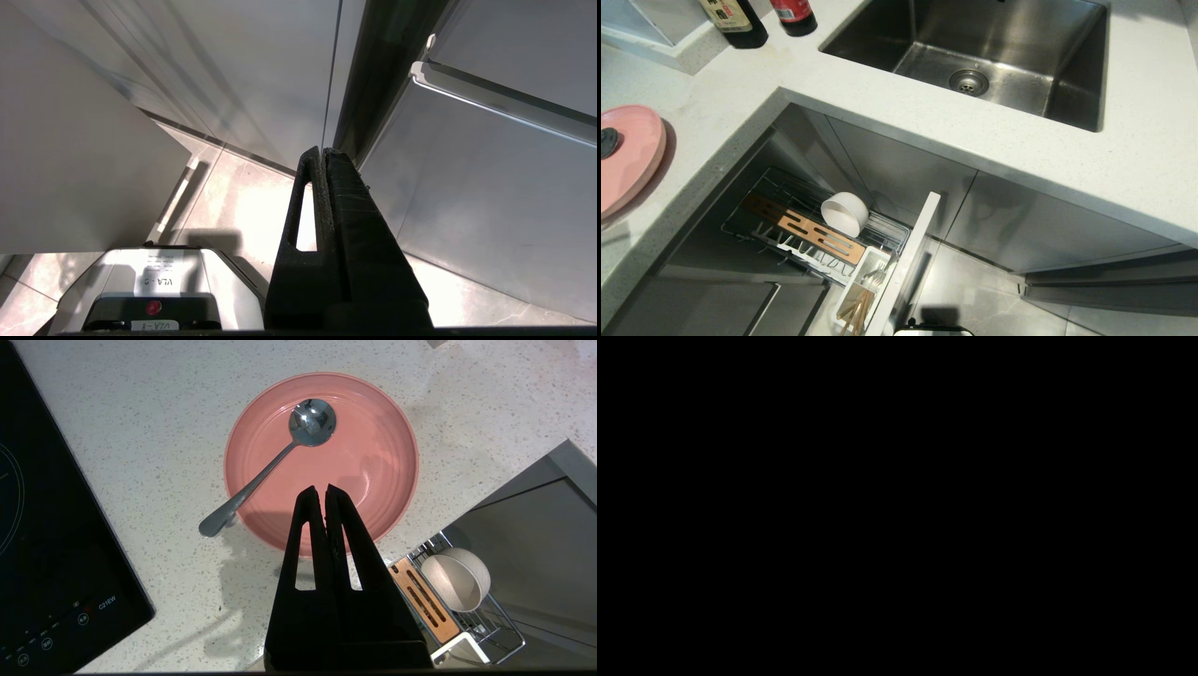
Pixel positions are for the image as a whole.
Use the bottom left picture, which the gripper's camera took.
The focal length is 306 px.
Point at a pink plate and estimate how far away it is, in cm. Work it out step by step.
Pixel: (359, 437)
Opposite edges: (224, 469), (416, 448)
Apparent size = √((416 - 224)² + (469 - 448)²) = 193 px
Actual size ≈ 19.7 cm
Depth = focal length × actual size / apparent size = 306 × 19.7 / 193 = 31.2 cm
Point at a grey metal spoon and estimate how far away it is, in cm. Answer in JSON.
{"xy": [265, 474], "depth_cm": 33.2}
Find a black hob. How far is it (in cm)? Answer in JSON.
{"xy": [46, 526], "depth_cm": 36.8}
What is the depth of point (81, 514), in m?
0.365
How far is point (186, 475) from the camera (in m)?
0.359
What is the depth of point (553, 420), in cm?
30.6
